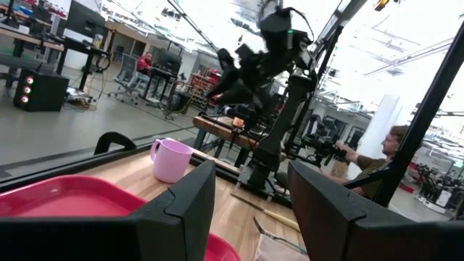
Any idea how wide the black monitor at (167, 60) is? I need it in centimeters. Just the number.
52.3
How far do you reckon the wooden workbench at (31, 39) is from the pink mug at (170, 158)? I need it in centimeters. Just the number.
329.1
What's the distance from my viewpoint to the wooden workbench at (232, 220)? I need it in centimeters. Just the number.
54.2
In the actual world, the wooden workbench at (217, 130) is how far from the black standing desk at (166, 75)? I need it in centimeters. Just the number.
393.0
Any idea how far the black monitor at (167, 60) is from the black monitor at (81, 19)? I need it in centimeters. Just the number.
189.6
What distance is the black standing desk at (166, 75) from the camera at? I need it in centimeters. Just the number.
526.9
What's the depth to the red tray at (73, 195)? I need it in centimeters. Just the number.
40.7
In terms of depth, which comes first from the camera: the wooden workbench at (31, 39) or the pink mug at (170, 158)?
pink mug
